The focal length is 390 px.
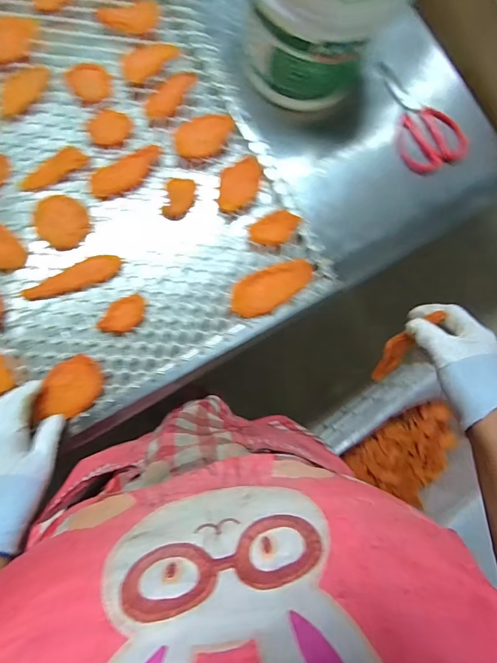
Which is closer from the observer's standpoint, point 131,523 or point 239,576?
point 239,576

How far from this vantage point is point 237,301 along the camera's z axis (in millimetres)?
505

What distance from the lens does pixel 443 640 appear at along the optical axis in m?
0.161

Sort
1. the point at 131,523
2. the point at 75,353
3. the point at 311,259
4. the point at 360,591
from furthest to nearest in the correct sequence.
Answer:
the point at 311,259 → the point at 75,353 → the point at 131,523 → the point at 360,591

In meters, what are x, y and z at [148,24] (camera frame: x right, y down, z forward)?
(-0.132, -0.404, 0.511)

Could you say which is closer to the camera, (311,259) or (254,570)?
(254,570)

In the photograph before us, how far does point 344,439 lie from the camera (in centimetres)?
100.8

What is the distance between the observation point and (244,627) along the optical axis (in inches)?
6.52

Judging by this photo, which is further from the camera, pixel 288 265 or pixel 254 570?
pixel 288 265

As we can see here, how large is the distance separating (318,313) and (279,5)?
89.5 cm

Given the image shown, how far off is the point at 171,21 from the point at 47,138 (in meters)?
0.227

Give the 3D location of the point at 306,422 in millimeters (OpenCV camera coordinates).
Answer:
(198, 307, 1311)

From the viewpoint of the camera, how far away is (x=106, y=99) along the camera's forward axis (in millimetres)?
509

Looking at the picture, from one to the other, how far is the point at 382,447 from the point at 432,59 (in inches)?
35.97

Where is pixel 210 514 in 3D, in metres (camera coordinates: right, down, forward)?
(-0.021, 0.102, 0.216)

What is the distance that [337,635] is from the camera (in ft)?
0.527

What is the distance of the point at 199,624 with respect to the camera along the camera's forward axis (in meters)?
0.167

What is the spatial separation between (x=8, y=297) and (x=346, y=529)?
461 mm

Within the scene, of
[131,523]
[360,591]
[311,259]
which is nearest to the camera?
[360,591]

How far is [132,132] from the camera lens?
1.657ft

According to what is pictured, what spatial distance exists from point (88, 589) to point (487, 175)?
0.690 meters

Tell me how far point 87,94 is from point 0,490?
1.580ft

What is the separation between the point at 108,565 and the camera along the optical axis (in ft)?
0.632
